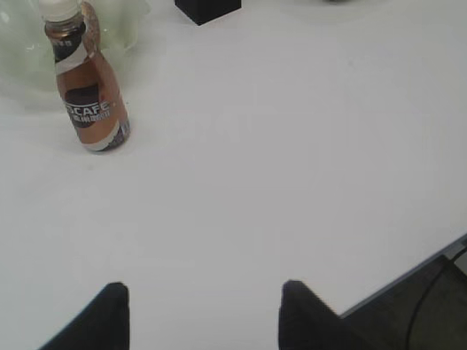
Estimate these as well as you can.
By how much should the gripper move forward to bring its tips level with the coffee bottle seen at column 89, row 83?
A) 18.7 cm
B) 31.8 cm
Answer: B)
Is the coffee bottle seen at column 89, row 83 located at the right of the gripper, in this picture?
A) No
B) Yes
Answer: A)
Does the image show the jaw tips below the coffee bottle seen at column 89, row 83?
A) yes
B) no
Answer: A)
